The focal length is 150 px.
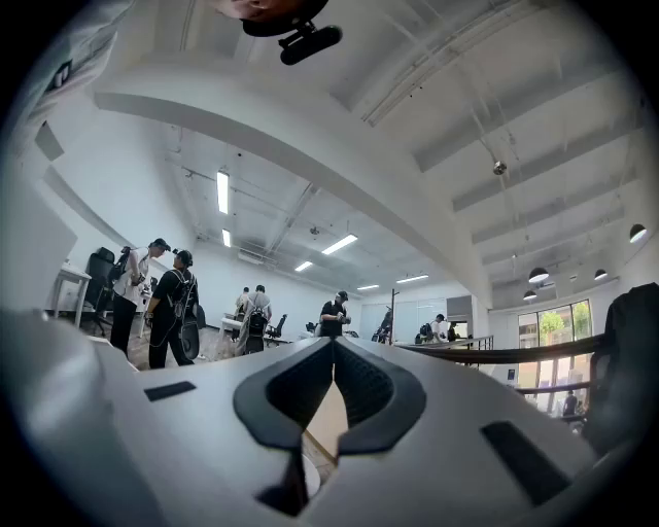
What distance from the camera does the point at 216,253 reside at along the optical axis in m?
5.151

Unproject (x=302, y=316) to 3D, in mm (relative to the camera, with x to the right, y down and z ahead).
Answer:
(-1223, 2221, 6085)

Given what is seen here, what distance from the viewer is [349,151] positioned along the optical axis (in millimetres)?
1184

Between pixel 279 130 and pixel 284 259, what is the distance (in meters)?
5.519

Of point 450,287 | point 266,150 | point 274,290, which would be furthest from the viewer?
point 274,290

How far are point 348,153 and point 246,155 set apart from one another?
2.202 metres

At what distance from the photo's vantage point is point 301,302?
6.248 metres

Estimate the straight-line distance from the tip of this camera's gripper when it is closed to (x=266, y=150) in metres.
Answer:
1.248

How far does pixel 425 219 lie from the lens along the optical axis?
1.677 m

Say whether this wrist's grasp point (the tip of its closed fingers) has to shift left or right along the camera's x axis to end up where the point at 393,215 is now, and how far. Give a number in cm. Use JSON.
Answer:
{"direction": "right", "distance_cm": 57.1}

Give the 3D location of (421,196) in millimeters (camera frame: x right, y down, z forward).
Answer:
(1176, -870, 1799)

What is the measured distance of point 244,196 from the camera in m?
3.223

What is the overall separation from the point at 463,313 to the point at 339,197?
200.85 inches

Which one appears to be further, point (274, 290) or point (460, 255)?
point (274, 290)

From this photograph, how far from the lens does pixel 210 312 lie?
4.489 metres

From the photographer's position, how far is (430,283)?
497.6 centimetres

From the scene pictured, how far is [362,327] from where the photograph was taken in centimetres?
619.6

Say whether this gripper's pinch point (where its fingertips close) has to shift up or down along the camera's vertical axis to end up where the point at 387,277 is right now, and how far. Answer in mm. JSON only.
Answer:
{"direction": "down", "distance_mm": 566}

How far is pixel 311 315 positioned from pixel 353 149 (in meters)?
6.101

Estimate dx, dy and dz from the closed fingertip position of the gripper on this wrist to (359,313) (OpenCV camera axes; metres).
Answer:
(1.204, 2.178, 6.403)

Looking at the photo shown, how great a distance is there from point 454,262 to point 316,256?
4619mm

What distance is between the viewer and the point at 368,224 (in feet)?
12.385

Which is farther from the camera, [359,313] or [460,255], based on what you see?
[359,313]

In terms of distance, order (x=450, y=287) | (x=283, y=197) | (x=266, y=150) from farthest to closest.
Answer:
(x=450, y=287) → (x=283, y=197) → (x=266, y=150)

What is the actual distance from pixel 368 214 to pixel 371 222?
7.942 feet

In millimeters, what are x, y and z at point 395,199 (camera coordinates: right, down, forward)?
(616, -610, 1388)

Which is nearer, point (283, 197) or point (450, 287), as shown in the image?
point (283, 197)
